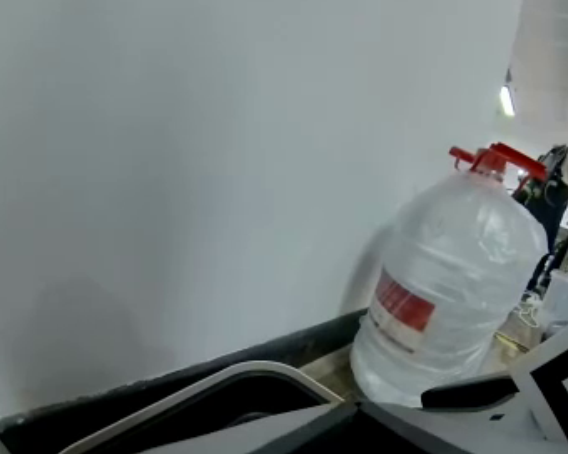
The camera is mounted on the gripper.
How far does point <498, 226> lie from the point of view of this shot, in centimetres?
roughly 29.0 centimetres
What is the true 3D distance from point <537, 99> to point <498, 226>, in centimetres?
roughly 582.2 centimetres
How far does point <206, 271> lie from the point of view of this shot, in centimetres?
roughly 32.3 centimetres
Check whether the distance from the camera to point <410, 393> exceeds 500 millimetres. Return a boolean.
false
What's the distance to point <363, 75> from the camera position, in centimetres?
roughly 36.4 centimetres
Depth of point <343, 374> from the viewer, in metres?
roughly 0.473 metres
